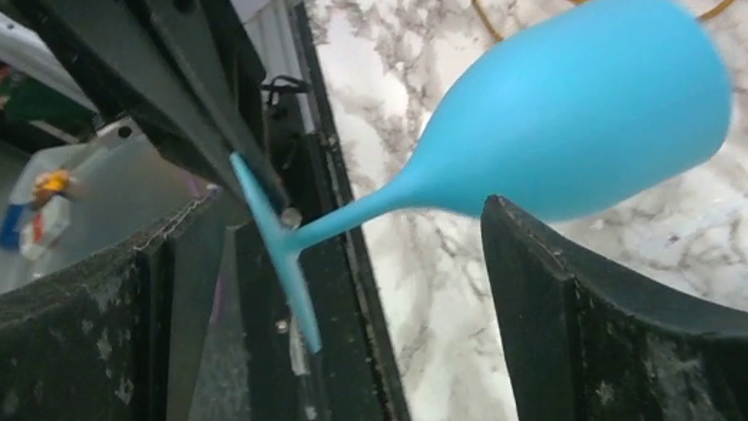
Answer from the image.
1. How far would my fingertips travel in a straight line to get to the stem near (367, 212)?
5.1 cm
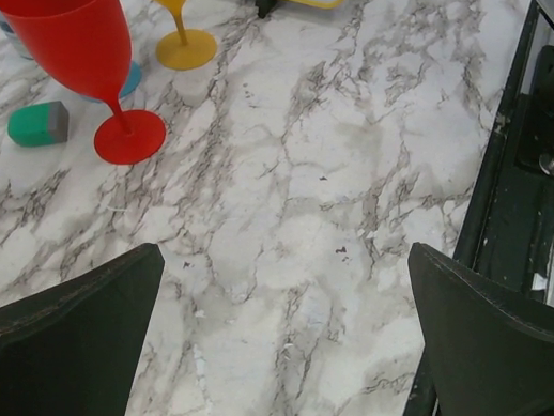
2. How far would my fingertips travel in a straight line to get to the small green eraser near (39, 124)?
39.5 cm
